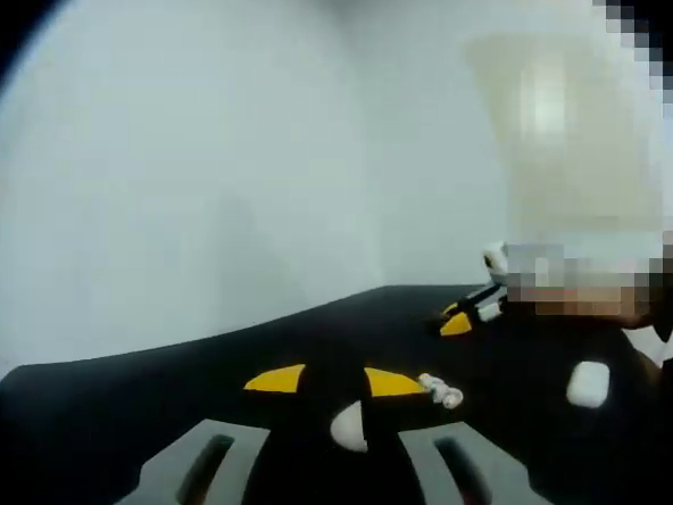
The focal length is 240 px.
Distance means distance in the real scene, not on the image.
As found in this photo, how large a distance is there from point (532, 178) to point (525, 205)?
9.0cm

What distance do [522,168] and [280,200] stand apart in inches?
28.26

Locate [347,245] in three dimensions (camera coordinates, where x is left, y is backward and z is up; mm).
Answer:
(-34, -759, 23)

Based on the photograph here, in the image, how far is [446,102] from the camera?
64.8cm

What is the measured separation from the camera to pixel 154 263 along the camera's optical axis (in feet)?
1.214

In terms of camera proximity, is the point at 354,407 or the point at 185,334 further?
the point at 185,334

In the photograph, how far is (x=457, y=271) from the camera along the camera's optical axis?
0.719m

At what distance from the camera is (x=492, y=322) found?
32.4 cm

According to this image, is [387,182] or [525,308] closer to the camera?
[525,308]

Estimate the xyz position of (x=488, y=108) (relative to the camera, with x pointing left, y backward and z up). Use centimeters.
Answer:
(-49.0, -56.0, 46.8)

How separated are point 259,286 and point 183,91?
0.515m

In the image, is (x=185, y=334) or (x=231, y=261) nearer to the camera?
(x=185, y=334)

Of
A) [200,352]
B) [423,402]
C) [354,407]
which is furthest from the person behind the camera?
[200,352]

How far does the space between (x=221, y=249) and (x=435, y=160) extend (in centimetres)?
69.5

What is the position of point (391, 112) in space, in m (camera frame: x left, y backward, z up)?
(-0.207, -0.779, 0.528)

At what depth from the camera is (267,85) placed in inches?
21.54

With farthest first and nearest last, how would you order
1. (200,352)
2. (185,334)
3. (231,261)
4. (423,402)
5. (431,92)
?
(431,92), (231,261), (185,334), (200,352), (423,402)

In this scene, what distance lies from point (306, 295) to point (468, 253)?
0.520m

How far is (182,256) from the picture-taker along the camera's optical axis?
0.414 metres

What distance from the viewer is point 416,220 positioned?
790 millimetres

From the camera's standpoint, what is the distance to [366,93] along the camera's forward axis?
826mm

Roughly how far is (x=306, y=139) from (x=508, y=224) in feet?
2.171

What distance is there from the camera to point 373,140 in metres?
0.845
